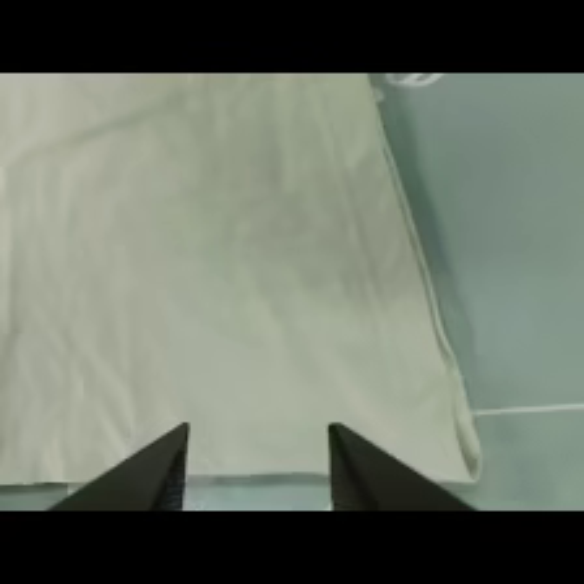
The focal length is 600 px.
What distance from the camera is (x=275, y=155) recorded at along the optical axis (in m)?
0.229

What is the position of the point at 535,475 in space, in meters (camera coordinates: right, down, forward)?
(0.098, 0.053, 0.209)

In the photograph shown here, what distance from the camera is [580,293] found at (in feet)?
0.608

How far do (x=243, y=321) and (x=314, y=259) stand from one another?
0.156 ft

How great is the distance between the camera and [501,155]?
0.185 m

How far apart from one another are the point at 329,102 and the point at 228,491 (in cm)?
19.0

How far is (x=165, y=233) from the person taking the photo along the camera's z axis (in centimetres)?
27.4

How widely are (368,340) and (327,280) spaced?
2.8cm

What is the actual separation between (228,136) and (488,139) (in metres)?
0.100

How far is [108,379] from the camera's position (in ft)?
1.070

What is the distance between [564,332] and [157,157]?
17.5 cm

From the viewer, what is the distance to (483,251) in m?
0.197

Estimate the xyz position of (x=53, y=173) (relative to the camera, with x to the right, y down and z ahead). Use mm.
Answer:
(-102, -77, 304)

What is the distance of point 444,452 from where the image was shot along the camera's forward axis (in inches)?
9.00

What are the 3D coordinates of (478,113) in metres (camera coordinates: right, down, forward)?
(0.069, -0.065, 0.185)

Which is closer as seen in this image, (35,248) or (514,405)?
(514,405)

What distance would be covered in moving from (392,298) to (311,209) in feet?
0.149

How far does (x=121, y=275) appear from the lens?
299mm

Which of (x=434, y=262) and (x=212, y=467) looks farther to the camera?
(x=212, y=467)

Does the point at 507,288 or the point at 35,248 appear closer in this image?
the point at 507,288

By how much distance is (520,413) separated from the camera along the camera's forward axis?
20.6cm
